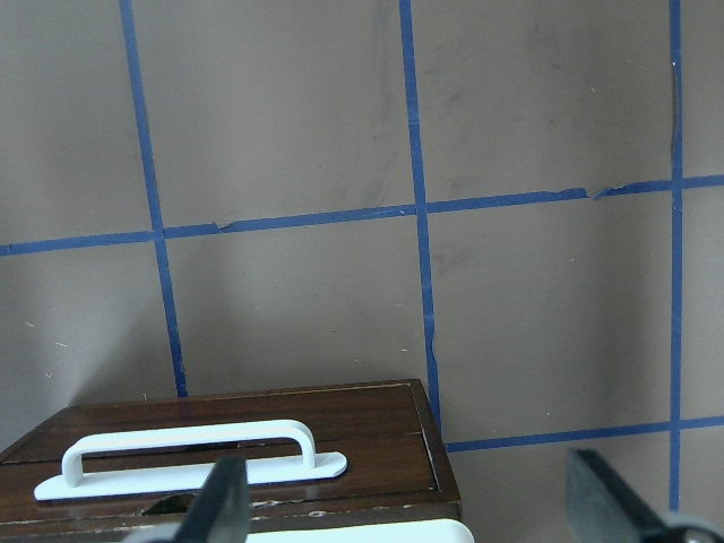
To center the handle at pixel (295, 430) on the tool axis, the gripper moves 57 millimetres to the left and 62 millimetres down.
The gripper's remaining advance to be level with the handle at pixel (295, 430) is 177 millimetres.
